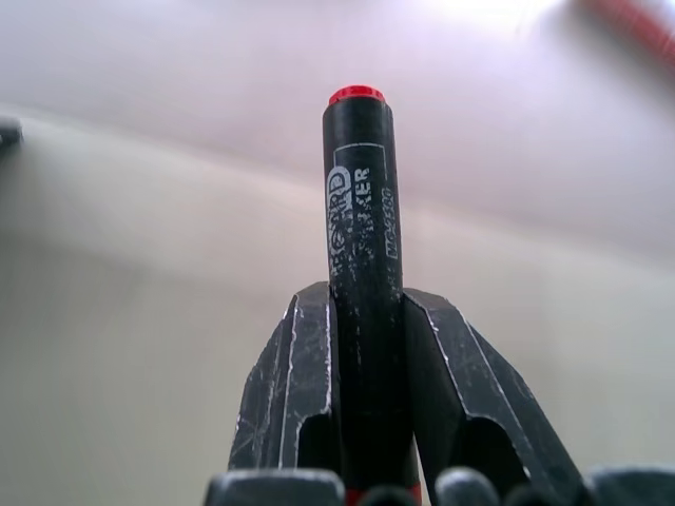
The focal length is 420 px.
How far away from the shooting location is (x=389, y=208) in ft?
0.300

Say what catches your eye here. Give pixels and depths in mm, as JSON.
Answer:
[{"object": "marker", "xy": [361, 241], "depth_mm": 87}]

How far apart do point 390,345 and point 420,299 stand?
0.43 inches

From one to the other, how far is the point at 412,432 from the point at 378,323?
0.021 meters

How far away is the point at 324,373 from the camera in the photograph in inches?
2.38

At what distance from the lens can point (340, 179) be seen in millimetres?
93

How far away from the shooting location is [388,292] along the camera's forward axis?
8.5 centimetres

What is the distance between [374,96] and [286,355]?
6.5cm

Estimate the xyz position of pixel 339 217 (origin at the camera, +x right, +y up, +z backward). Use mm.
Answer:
(1, 8, -91)

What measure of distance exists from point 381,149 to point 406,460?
0.210 ft

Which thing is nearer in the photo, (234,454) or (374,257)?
(234,454)

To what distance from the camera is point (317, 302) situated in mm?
82

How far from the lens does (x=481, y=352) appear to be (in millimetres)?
66

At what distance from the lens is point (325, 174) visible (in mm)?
97

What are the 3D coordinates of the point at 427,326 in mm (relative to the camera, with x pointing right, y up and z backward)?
(17, -13, -73)

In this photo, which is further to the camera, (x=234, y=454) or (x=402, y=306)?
(x=402, y=306)

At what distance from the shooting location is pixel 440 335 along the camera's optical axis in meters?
0.069
